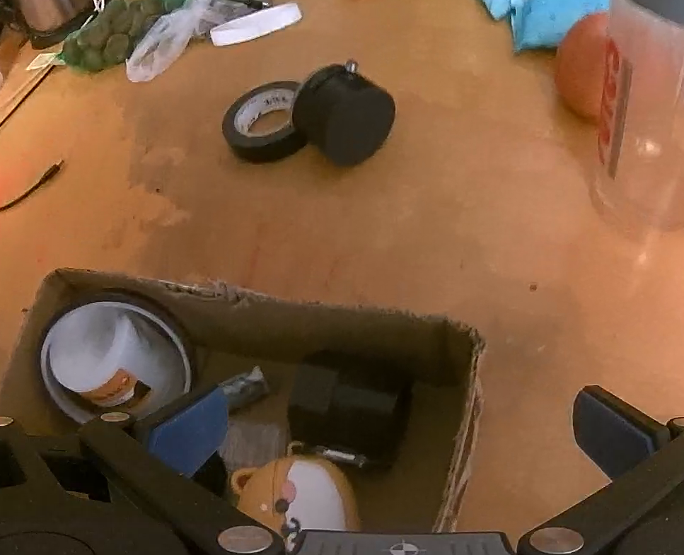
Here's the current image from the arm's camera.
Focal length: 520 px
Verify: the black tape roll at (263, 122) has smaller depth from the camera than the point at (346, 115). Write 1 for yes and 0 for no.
0
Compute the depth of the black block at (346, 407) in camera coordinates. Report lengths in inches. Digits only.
8.7
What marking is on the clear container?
It has red lettering running vertically down its side.
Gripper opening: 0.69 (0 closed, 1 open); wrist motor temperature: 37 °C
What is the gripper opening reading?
0.69
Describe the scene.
A gripper with blue-padded fingers is over an open cardboard box on a worn, orange-brown surface. The box holds a white cup-like item, a black object and an orange and white animal-faced item, among other things. Beyond it are a black roll of tape, a black cylindrical object, a clear container with red lettering and some bagged items.
